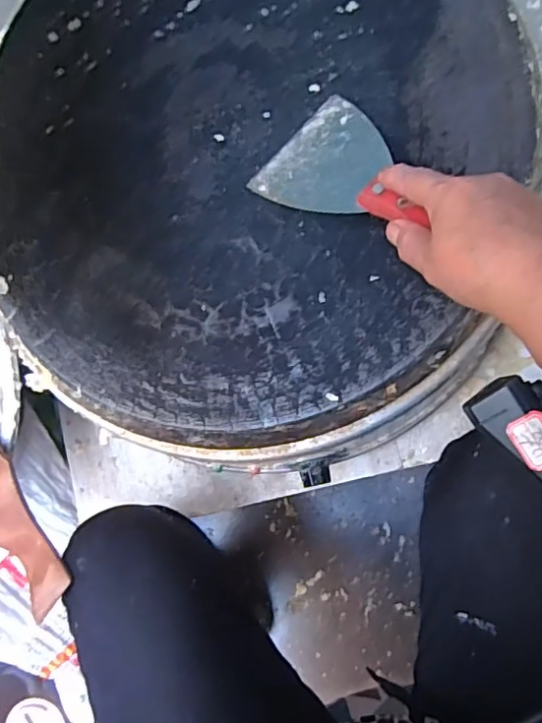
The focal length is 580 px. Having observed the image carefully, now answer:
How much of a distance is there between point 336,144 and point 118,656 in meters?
0.432

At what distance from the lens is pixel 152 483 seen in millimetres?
647

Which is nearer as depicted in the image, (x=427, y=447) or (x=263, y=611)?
(x=427, y=447)

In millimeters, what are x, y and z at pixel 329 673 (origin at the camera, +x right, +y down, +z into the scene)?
(87, 471, 807)

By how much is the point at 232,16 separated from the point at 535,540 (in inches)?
19.03

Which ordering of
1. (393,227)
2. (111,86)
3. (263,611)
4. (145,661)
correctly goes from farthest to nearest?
(263,611) > (111,86) > (145,661) > (393,227)

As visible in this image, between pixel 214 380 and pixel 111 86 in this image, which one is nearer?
pixel 214 380

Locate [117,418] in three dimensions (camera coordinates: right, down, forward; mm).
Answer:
(-133, 55, 503)

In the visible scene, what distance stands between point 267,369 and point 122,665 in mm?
260

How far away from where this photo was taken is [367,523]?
0.844m

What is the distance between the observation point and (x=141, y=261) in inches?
19.48

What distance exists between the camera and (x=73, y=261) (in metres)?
0.515

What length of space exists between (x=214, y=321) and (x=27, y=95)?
0.916ft

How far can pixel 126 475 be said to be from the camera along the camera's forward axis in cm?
65.7

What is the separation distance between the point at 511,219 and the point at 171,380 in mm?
286

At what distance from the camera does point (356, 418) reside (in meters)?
0.465

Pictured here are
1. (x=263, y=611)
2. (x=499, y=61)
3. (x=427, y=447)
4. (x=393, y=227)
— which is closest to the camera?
(x=393, y=227)

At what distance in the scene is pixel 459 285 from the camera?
12.59 inches

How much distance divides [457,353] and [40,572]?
0.403 metres

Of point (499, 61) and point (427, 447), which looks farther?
point (427, 447)

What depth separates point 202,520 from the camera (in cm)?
90.7

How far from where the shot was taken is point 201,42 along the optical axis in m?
0.517

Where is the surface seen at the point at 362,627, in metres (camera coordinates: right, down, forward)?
(0.137, 0.403, 0.816)
